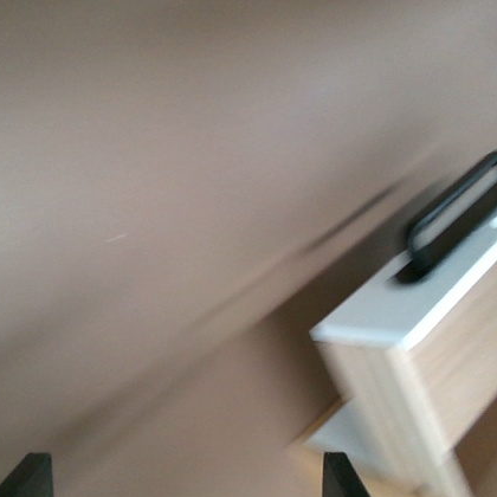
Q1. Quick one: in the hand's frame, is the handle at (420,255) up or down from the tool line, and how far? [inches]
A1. 2.8 inches up

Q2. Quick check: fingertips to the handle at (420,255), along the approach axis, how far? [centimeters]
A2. around 18.6 centimeters

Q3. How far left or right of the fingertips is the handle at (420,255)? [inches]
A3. 6.4 inches right

